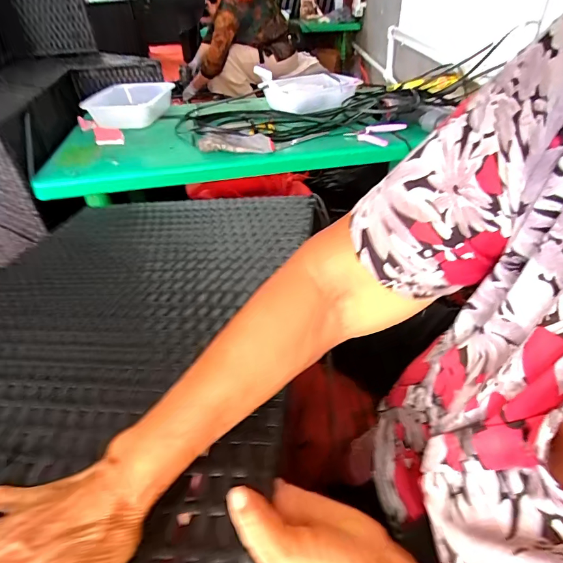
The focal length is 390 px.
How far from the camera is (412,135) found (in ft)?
3.24

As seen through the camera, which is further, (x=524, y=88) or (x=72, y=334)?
(x=72, y=334)

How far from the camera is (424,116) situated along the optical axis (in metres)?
1.00

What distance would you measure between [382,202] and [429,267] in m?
0.05

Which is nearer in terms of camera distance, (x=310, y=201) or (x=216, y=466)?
(x=216, y=466)

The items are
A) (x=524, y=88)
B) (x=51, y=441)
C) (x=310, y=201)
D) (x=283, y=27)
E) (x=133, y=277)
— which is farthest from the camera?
(x=283, y=27)

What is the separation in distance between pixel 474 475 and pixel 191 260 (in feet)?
1.50

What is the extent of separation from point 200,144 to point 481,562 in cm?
95.1

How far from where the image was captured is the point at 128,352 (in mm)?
427

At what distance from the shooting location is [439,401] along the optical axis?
31.8 cm

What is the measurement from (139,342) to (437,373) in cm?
31.4

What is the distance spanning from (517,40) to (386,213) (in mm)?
1040

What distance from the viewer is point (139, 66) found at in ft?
4.07

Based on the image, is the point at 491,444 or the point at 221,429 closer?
the point at 491,444

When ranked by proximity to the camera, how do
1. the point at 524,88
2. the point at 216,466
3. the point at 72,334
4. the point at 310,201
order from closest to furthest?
the point at 524,88, the point at 216,466, the point at 72,334, the point at 310,201

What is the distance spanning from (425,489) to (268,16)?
2452 mm

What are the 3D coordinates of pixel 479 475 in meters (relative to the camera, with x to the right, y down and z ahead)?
(0.119, 0.117, 0.232)

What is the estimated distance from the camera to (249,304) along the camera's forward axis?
12.44 inches

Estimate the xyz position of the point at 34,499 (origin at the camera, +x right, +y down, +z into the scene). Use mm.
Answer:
(-174, 154, 272)

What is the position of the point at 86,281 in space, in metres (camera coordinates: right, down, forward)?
(-0.287, 0.000, 0.567)

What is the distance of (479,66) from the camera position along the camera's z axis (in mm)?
1040

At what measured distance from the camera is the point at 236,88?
7.707ft

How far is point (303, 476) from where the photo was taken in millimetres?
822
